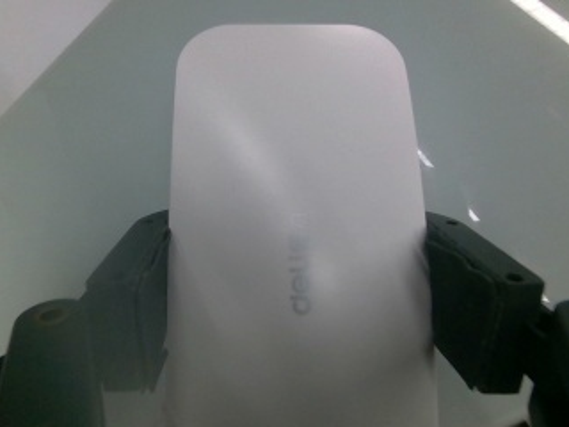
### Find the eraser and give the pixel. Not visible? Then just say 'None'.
<296, 134>

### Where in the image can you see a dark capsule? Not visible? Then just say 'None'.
None

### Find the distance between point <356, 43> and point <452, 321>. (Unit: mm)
70mm

